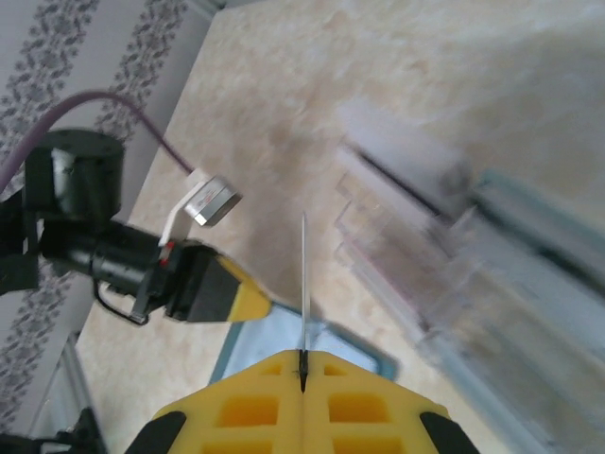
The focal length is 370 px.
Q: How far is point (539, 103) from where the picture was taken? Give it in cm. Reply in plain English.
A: From where the picture was taken, point (539, 103) is about 25.5 centimeters away.
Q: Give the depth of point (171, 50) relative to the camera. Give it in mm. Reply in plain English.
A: The camera is separated from point (171, 50) by 723 millimeters.
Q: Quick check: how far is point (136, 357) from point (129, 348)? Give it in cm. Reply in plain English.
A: Point (136, 357) and point (129, 348) are 3.0 centimeters apart.
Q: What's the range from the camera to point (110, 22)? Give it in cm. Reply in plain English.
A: Looking through the camera, point (110, 22) is about 64.8 centimeters away.
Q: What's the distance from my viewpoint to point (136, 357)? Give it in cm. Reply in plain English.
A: Point (136, 357) is at a depth of 55.0 centimeters.
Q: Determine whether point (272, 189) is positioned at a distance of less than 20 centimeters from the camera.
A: no
